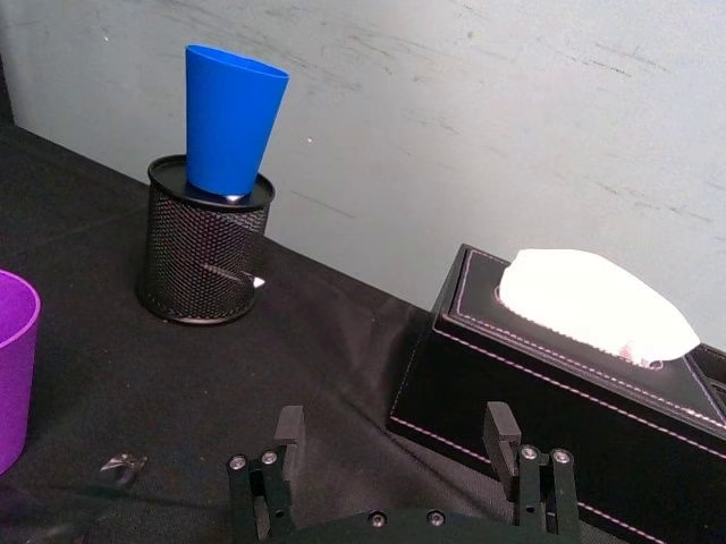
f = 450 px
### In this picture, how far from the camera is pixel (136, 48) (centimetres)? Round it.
73 centimetres

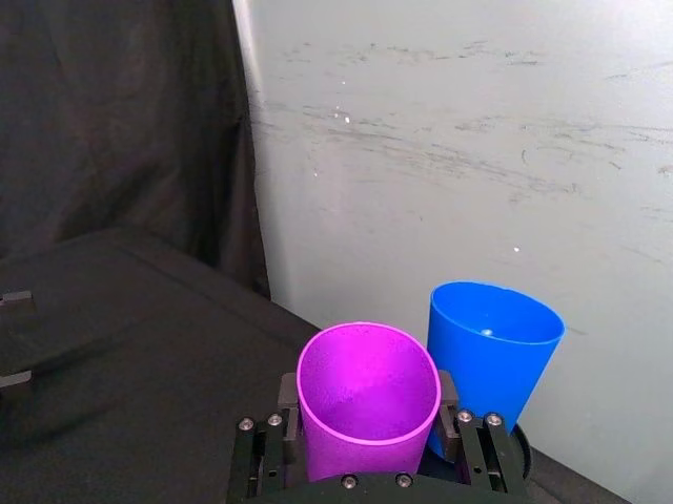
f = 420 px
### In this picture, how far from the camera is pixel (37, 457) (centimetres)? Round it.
33 centimetres

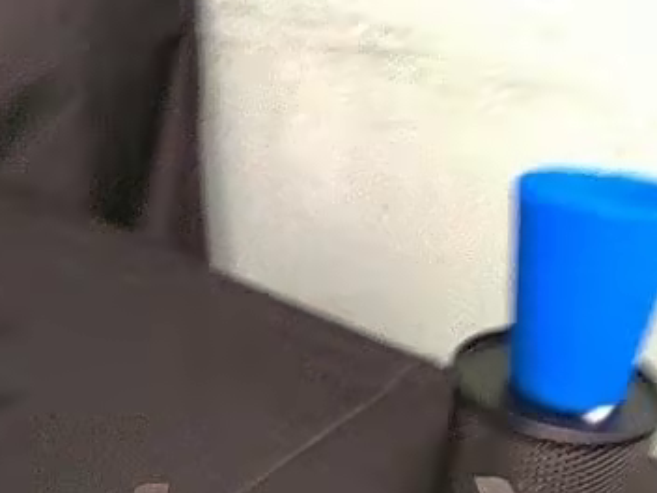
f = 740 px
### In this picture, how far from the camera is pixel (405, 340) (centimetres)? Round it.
87 centimetres

